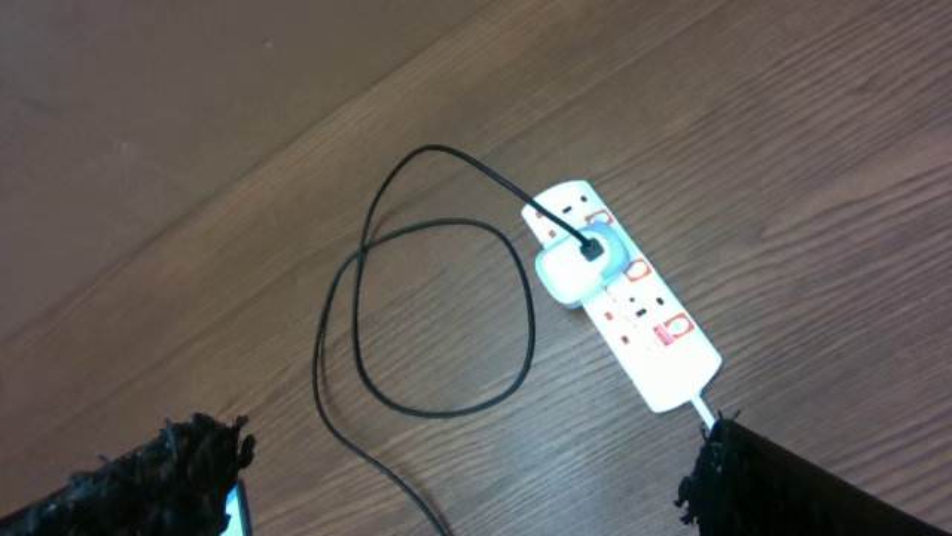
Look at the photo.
Question: More than 90 mm wide: is that true of the plug at column 576, row 268? Return a boolean.
Answer: false

Question: Give an estimate of the overall length of the plug at column 576, row 268.
Answer: roughly 68 mm

Question: What distance separates the white adapter at column 613, row 283 from the plug at column 576, row 268?
Answer: roughly 39 mm

